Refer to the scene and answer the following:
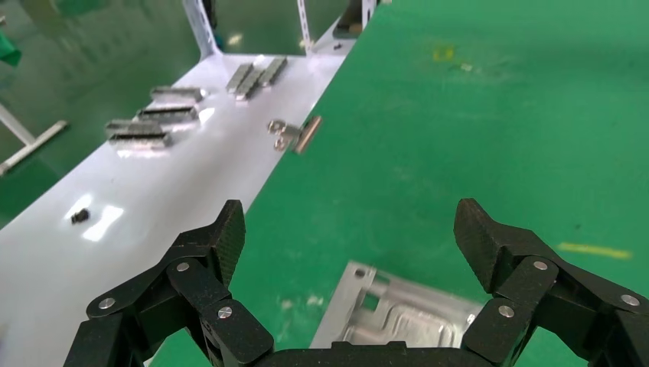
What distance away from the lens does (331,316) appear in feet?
0.833

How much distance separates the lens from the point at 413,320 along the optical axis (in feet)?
0.845

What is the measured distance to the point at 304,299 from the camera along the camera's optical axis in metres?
0.286

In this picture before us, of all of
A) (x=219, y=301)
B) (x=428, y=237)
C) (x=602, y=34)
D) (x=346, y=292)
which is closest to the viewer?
(x=219, y=301)

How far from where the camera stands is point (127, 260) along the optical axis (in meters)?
0.452

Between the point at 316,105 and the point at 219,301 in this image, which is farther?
the point at 316,105

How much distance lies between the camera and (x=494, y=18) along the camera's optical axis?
0.580 meters

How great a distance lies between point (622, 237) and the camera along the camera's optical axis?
11.35 inches

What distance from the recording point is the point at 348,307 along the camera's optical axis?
0.840 ft

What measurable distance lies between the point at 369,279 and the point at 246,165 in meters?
0.350

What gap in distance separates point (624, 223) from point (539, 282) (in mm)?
288

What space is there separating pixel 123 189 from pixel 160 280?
0.527 m

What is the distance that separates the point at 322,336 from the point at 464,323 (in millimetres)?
108

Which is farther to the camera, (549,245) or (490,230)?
(549,245)

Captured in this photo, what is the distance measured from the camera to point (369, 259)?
303 millimetres

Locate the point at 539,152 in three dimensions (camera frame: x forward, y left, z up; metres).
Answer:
(0.365, -0.237, 0.039)

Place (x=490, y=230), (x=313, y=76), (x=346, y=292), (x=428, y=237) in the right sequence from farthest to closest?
(x=313, y=76)
(x=428, y=237)
(x=346, y=292)
(x=490, y=230)

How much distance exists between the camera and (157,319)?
9.9 cm

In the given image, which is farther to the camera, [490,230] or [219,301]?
[490,230]

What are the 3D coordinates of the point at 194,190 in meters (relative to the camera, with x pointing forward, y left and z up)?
(0.529, 0.209, -0.005)

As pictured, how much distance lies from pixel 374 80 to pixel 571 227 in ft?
1.035

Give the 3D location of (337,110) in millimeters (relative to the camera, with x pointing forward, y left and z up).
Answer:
(456, -16, 106)

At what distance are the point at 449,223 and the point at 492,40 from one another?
37.7 cm
